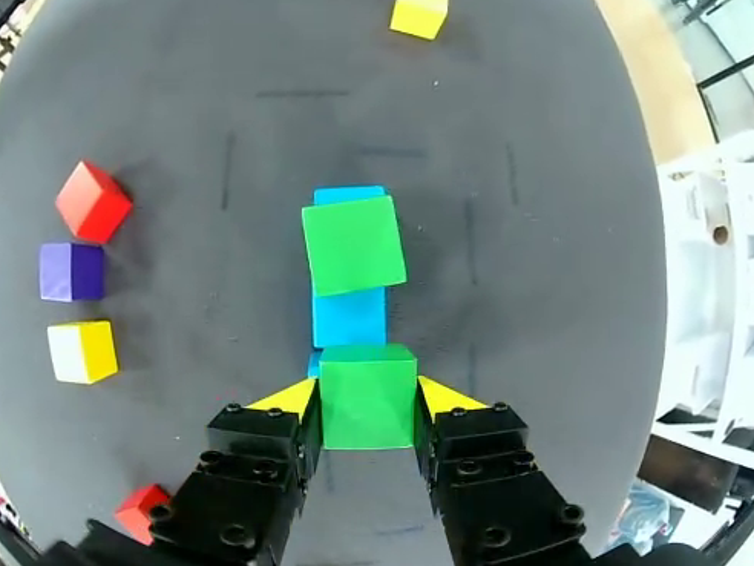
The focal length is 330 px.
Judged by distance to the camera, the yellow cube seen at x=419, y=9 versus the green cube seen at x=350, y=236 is farther.
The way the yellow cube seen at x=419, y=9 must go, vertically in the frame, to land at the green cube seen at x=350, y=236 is down.
